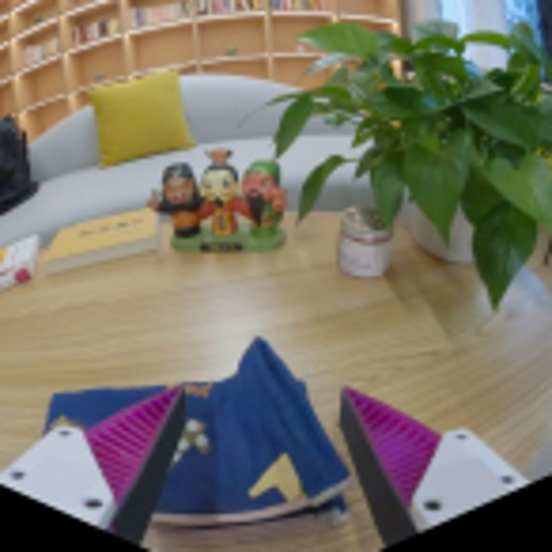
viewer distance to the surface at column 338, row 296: 39 cm
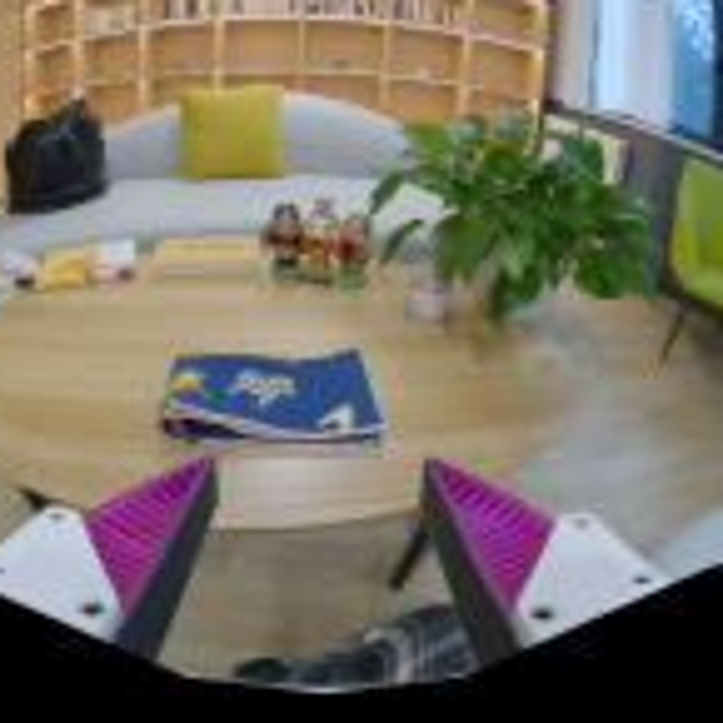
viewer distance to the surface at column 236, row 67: 240 cm
